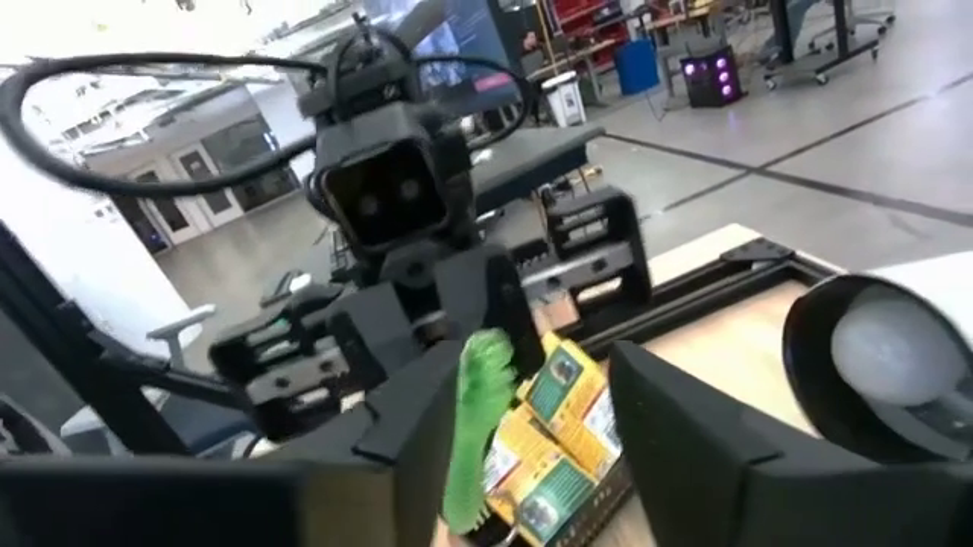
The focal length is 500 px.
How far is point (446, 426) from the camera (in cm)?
9.2
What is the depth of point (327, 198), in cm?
19.6
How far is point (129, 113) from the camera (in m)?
4.487
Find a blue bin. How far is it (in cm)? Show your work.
Location: (636, 66)
Edge pixels: (631, 42), (641, 91)
Apparent size = √((641 − 631)² + (91 − 42)²) = 50 px
Real size ≈ 52.0 cm
Distance from the camera = focal length × real size / apparent size = 500 × 52.0 / 50 = 520.0 cm
